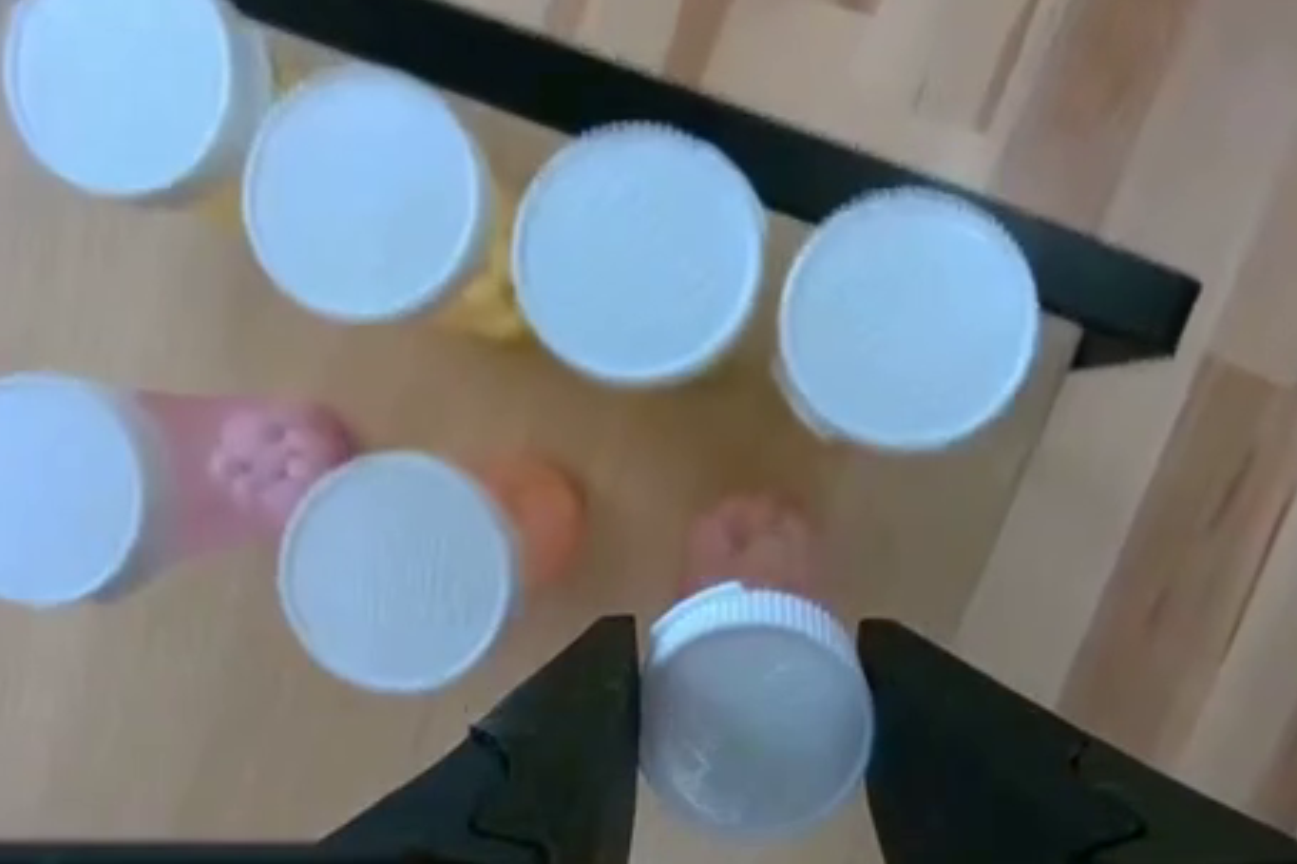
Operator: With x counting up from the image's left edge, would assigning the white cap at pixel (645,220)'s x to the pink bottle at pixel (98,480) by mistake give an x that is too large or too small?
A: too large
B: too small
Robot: A
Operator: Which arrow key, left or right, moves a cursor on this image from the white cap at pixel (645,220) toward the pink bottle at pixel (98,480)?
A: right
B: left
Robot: B
